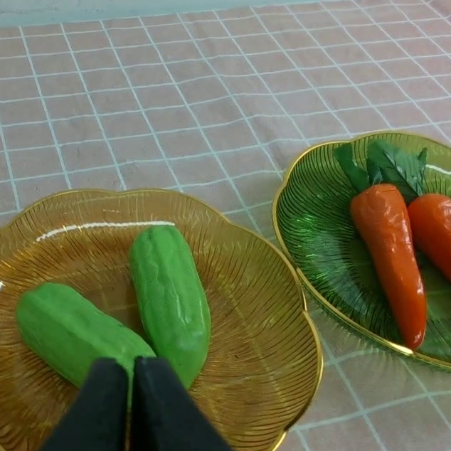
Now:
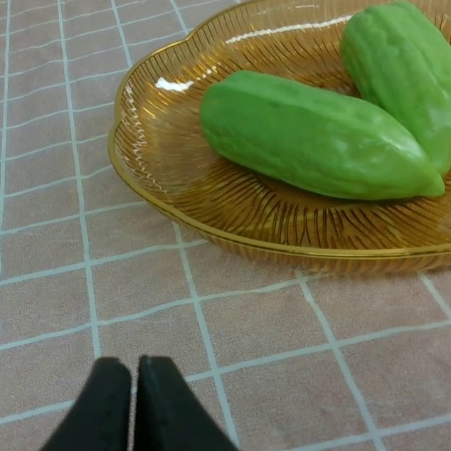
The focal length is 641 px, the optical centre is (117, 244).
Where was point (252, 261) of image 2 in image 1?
out of view
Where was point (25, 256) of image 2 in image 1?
out of view
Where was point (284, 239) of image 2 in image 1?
hidden
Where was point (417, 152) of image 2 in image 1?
hidden
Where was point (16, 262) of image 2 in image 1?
out of view
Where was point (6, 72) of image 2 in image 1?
out of view
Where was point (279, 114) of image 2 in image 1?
[74, 343]
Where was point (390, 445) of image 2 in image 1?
out of view
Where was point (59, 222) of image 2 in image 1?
out of view
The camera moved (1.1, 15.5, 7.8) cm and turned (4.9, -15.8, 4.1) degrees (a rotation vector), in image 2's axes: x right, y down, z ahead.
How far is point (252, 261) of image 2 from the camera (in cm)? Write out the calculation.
Same point in image 1: out of view, so can't triangulate
Depth by eye ≈ 29.9 cm
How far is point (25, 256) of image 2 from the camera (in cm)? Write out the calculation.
Same point in image 1: out of view, so can't triangulate
Depth by eye ≈ 33.5 cm
